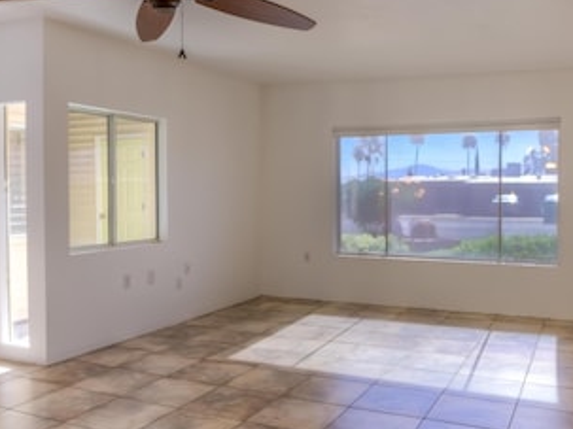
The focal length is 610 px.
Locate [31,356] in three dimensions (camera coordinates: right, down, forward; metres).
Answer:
(-1.93, 1.07, 4.73)

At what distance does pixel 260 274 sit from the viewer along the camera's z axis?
294 inches

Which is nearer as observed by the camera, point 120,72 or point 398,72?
point 120,72

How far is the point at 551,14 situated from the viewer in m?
4.09

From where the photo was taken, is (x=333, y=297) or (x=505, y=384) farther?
(x=333, y=297)

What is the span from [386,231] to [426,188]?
2.20 feet

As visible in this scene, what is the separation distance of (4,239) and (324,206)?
3.49 m

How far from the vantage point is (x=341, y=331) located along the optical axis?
18.6 ft

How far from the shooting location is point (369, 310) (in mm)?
6538

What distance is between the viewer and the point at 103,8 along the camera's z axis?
13.6ft

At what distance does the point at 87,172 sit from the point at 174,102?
3.82 ft

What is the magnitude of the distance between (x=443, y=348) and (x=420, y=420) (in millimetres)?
1581

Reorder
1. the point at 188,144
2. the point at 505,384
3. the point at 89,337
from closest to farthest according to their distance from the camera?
1. the point at 505,384
2. the point at 89,337
3. the point at 188,144

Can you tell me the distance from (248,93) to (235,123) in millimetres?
467

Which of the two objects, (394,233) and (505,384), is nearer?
(505,384)

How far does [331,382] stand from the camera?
13.9ft

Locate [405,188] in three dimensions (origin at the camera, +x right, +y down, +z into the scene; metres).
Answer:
(1.36, -0.30, 6.83)

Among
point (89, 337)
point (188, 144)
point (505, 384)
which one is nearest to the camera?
point (505, 384)

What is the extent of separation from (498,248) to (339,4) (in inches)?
138

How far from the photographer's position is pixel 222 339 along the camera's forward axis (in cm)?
544

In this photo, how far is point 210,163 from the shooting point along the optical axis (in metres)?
6.47

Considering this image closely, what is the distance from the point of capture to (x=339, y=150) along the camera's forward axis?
7.08 metres

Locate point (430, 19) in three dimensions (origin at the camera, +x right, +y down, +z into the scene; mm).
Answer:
(1031, -1392, 4278)
